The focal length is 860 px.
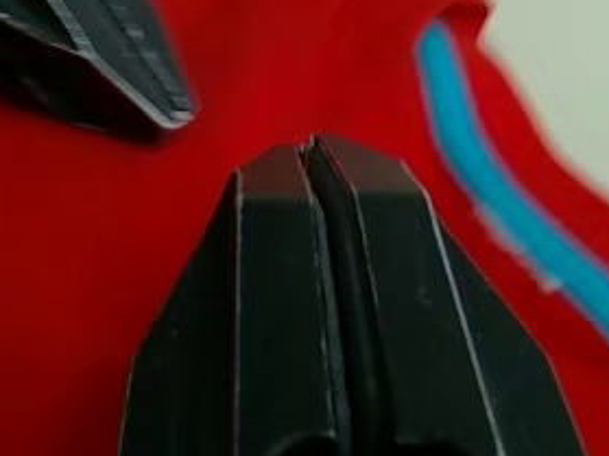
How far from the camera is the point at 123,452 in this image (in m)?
0.06

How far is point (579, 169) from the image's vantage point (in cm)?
16.9

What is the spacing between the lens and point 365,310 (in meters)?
0.07

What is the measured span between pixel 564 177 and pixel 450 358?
0.11m

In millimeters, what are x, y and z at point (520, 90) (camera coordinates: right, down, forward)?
(45, -29, 179)

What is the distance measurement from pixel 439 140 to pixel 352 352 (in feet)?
0.34

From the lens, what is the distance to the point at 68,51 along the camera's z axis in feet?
0.42

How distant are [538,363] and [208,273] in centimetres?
2.6

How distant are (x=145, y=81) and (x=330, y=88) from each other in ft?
0.12

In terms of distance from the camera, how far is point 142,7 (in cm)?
13.7

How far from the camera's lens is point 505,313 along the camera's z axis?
0.07 metres

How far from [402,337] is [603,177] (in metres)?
0.12

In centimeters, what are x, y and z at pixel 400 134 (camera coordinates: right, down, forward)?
(1.7, -1.7, 15.6)

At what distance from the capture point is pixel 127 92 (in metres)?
0.13

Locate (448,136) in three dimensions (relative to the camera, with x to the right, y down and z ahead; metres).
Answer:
(0.027, -0.017, 0.162)

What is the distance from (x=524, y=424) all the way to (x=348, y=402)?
0.039 ft

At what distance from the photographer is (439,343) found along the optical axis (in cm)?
6.2

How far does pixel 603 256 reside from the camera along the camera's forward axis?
15.7 centimetres
